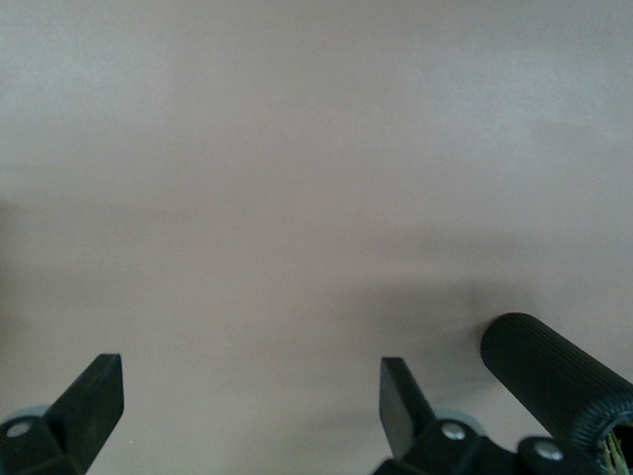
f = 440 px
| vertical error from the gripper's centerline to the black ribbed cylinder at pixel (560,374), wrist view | down 14.8 cm |
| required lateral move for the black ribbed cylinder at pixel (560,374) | right |
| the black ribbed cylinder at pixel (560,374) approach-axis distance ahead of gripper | 27.1 cm |
